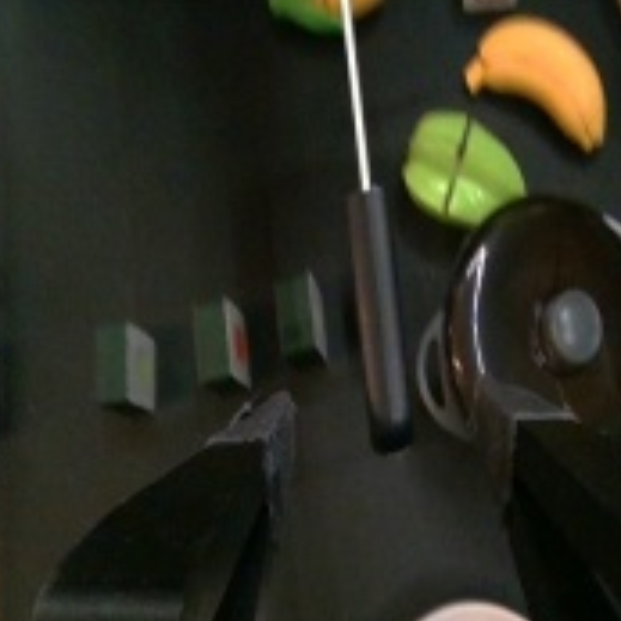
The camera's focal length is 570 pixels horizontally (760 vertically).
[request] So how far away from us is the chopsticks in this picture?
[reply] I can't spot any chopsticks.
[request] Need to know how much deeper the surface at (231, 249) is than the surface at (123, 604).
[reply] 12.9 in.
[request] What's the depth of the yellow banana in this frame?
[reply] 14.3 in.
[request] Give the depth of the surface at (525, 87) relative to the camera.
[reply] 14.5 in.
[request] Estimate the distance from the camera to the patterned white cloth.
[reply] I can't answer that: there isn't a patterned white cloth in the photo.
[request] Where in the image can you see a green lime-shaped fruit?
[reply] (457, 163)
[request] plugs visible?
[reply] No.
